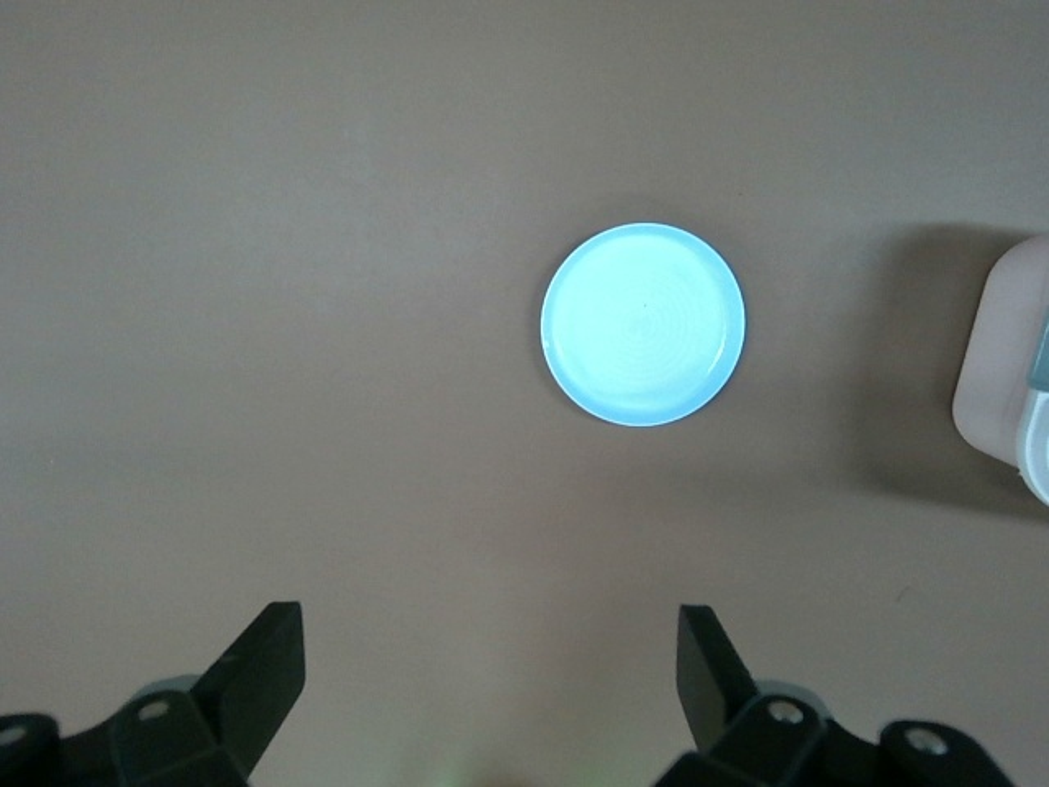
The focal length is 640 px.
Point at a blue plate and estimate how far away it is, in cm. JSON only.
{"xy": [643, 307], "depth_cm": 59.4}
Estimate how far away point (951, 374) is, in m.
0.589
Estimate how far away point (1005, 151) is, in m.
0.556
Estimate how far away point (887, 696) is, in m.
0.643
